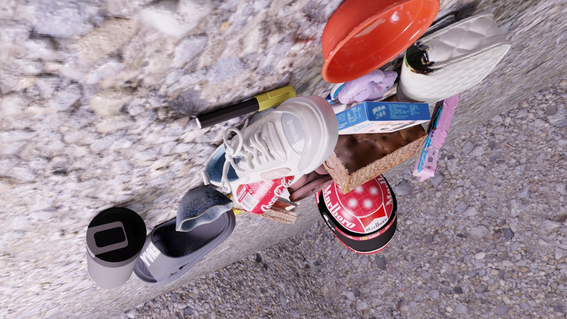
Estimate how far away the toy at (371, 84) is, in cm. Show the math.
Edge pixels: (338, 99), (397, 74)
Real size parallel to the image plane ≈ 9.6 cm
Apparent size = √((397 − 338)² + (99 − 74)²) = 64 px
Focal length ≈ 410 px
Distance = focal length × real size / apparent size = 410 × 9.6 / 64 = 61.5 cm
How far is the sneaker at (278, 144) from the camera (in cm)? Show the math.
Edge pixels: (204, 182), (336, 117)
Real size parallel to the image plane ≈ 18.5 cm
Apparent size = √((336 − 204)² + (182 − 117)²) = 147 px
Distance = focal length × real size / apparent size = 410 × 18.5 / 147 = 51.6 cm
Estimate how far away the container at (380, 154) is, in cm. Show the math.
Edge pixels: (330, 174), (421, 125)
Real size parallel to the image plane ≈ 20.8 cm
Apparent size = √((421 − 330)² + (174 − 125)²) = 103 px
Distance = focal length × real size / apparent size = 410 × 20.8 / 103 = 82.8 cm
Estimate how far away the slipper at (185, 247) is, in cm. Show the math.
Edge pixels: (146, 282), (231, 210)
Real size parallel to the image plane ≈ 23.2 cm
Apparent size = √((231 − 146)² + (282 − 210)²) = 111 px
Distance = focal length × real size / apparent size = 410 × 23.2 / 111 = 85.7 cm
